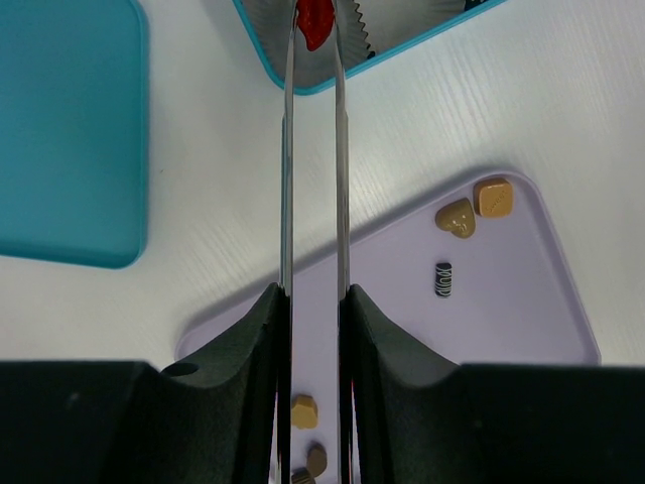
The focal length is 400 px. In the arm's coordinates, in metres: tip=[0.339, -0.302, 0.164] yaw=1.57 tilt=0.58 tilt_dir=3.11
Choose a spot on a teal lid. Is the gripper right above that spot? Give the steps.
Teal lid: at (73, 54)
Where the gripper would land: (312, 209)
Error right in the picture ≈ -0.151 m
Error up in the picture ≈ 0.102 m
Picture right, in the arm's axes = (cos(yaw), sin(yaw)) = (cos(1.57), sin(1.57)) = (0.001, 1.000)
Picture up, in the arm's axes = (-sin(yaw), cos(yaw)) = (-1.000, 0.001)
Move = error right · picture right + error up · picture up = -0.151 · (0.001, 1.000) + 0.102 · (-1.000, 0.001) = (-0.102, -0.151) m
New position = tip + move = (0.339, -0.302) + (-0.102, -0.151) = (0.237, -0.453) m
Length of the move = √((-0.102)² + (-0.151)²) = 0.182 m
Lined up (within 0.02 m)? 0.182 ≥ 0.02, so no
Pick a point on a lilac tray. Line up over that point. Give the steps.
Lilac tray: at (514, 310)
Where the gripper would land: (312, 209)
Error right in the picture ≈ 0.164 m
Error up in the picture ≈ -0.083 m
Picture right, in the arm's axes = (cos(yaw), sin(yaw)) = (cos(1.57), sin(1.57)) = (0.001, 1.000)
Picture up, in the arm's axes = (-sin(yaw), cos(yaw)) = (-1.000, 0.001)
Move = error right · picture right + error up · picture up = 0.164 · (0.001, 1.000) + (-0.083) · (-1.000, 0.001) = (0.083, 0.164) m
New position = tip + move = (0.339, -0.302) + (0.083, 0.164) = (0.422, -0.138) m
Length of the move = √(0.083² + 0.164²) = 0.184 m
Lined up to begin with (within 0.02 m)? 0.184 ≥ 0.02, so no
